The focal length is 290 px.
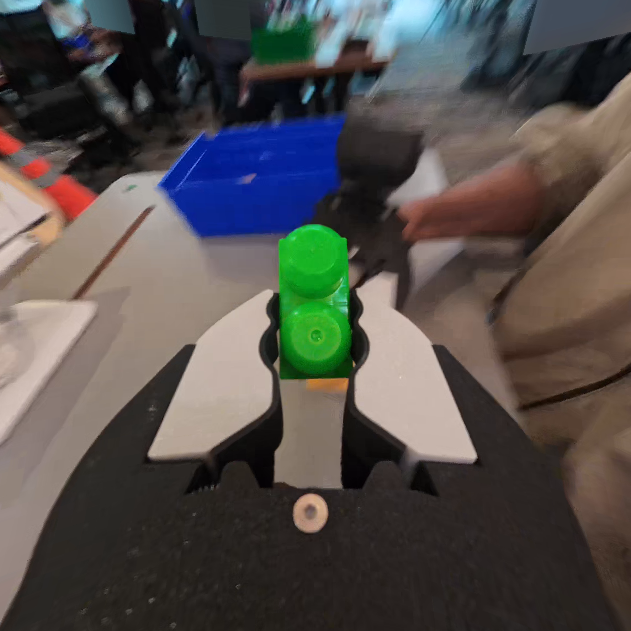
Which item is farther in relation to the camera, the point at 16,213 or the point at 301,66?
the point at 301,66

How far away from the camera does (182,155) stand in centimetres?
49.3

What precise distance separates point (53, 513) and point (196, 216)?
1.583 ft

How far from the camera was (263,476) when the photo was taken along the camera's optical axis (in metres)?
0.260

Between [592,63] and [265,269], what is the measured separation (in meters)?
3.195

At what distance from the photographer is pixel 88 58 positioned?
2.377m

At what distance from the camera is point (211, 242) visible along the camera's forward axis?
1.641 ft

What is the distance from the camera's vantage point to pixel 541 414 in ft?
1.050

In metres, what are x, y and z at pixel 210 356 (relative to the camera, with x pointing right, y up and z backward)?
(-0.032, -0.012, -0.088)

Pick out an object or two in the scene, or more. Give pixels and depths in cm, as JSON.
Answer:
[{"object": "green block", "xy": [314, 307], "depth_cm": 10.6}]

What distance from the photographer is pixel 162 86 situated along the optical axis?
2.942 m

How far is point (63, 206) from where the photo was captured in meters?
1.600

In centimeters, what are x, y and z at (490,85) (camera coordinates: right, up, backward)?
(175.5, 231.9, -287.8)

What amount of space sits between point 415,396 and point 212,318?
355 millimetres

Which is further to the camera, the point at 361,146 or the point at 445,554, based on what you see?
the point at 361,146

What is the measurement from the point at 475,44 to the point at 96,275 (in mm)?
5443

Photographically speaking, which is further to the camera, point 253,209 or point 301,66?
point 301,66

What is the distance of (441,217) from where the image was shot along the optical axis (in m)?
0.319
